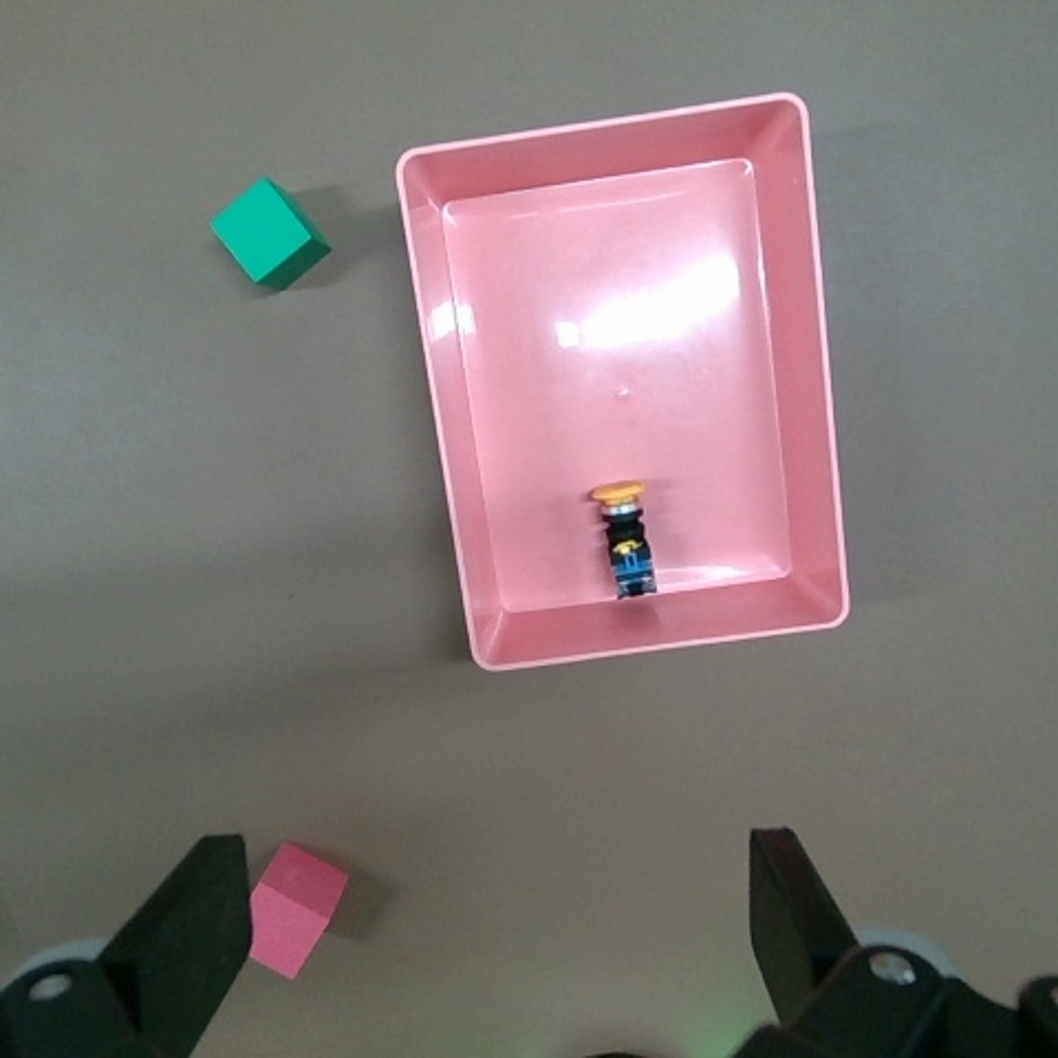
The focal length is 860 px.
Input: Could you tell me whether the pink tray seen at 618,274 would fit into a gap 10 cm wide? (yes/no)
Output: no
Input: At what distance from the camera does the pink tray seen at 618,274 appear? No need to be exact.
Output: about 59 cm
